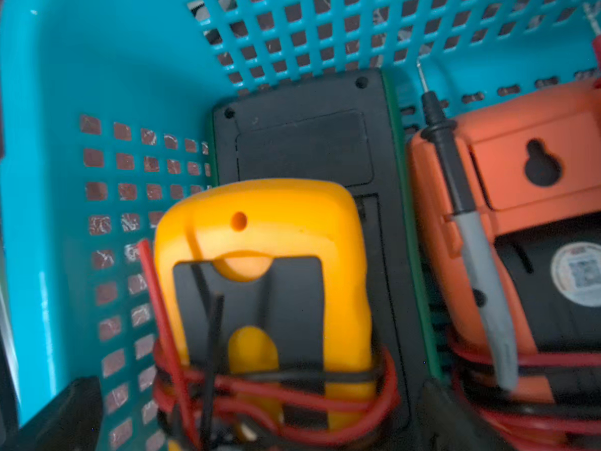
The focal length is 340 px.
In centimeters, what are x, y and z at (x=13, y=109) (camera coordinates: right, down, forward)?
(-8.4, -3.2, 8.7)

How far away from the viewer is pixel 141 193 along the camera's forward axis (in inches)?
4.82

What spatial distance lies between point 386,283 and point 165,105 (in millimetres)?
112

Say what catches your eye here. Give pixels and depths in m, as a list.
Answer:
- orange meter [564,154]: 0.134 m
- black-backed meter [302,133]: 0.149 m

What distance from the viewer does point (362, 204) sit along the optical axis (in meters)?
0.142

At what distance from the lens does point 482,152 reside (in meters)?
0.138

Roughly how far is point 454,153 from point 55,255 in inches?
5.45

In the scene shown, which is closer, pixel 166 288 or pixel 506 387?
pixel 166 288

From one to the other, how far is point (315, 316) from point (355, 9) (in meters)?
0.102

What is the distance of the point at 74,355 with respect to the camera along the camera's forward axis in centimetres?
9.3

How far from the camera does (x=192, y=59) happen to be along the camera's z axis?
130 millimetres

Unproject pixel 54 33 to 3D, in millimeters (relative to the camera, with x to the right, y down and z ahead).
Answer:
(-74, -54, 90)

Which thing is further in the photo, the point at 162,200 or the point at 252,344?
the point at 162,200

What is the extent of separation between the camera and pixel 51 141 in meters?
0.090

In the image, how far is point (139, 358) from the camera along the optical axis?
0.118 m

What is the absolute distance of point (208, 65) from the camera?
0.135m

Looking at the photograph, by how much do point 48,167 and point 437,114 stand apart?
13.7cm
